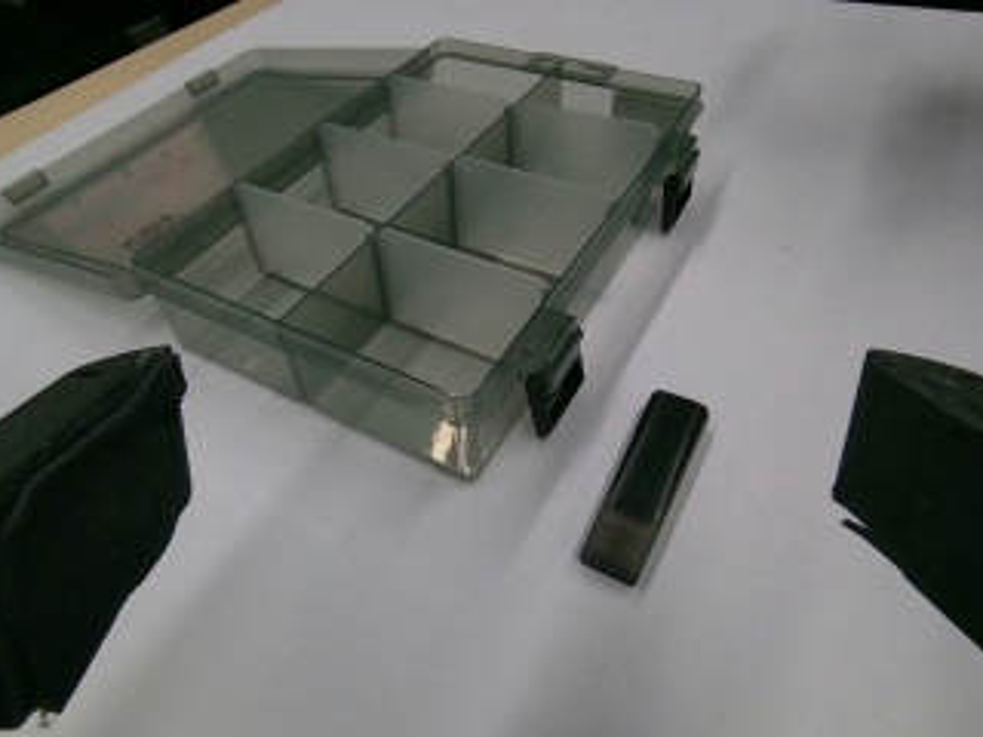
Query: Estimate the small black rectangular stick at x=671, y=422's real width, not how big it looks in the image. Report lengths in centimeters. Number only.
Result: 1.7
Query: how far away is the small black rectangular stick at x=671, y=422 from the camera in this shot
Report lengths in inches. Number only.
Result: 7.9
